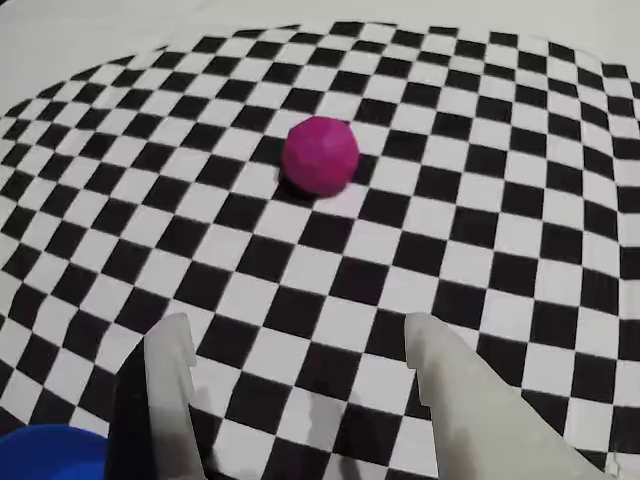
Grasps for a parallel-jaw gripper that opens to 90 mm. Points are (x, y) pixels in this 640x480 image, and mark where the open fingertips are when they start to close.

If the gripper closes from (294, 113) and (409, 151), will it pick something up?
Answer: No

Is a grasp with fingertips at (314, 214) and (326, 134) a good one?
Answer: Yes

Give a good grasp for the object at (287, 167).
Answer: [[265, 177], [375, 161]]

